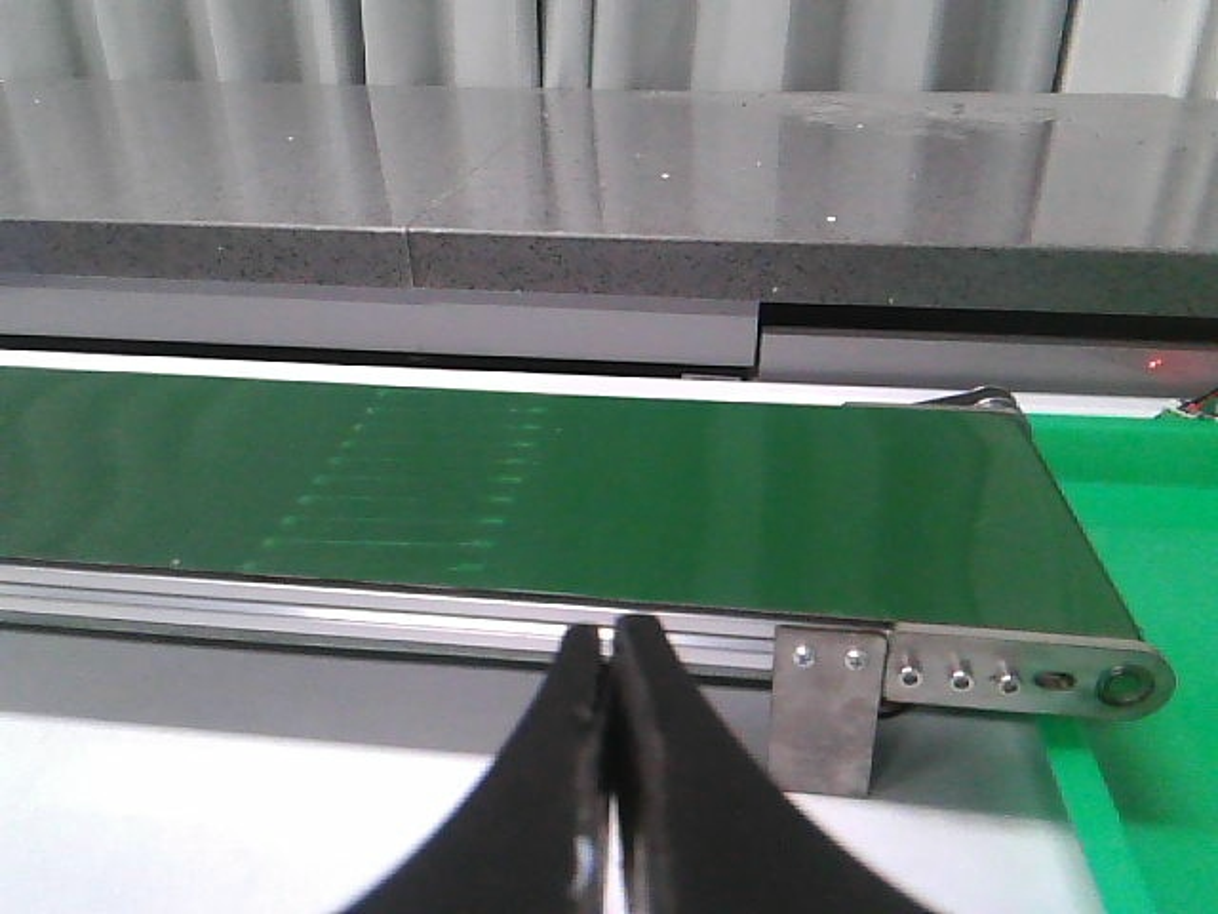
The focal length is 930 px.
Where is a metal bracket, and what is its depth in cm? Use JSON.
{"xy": [826, 667], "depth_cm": 29.6}
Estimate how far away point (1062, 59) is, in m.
1.08
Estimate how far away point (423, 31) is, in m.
1.19
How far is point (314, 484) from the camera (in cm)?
36.8
